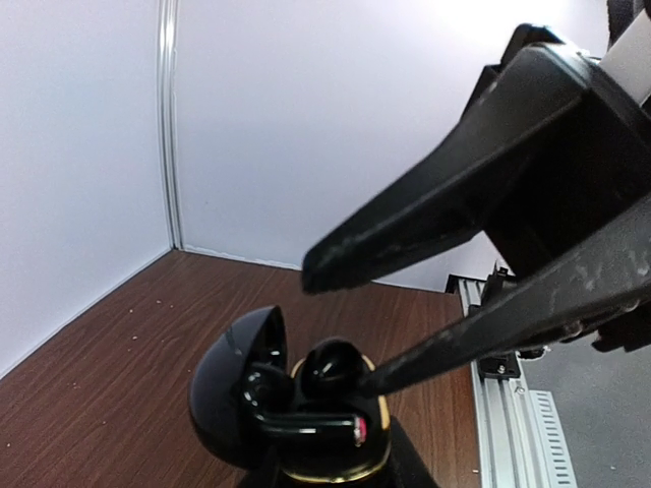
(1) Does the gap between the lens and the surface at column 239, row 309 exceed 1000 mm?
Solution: No
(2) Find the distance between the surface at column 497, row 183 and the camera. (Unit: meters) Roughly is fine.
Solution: About 0.07 m
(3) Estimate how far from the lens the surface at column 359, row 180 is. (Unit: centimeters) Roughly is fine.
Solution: About 70 cm
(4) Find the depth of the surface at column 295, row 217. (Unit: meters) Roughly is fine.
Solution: About 0.77 m
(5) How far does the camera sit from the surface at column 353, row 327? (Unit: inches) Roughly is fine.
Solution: About 23 in
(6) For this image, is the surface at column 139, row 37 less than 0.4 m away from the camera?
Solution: No
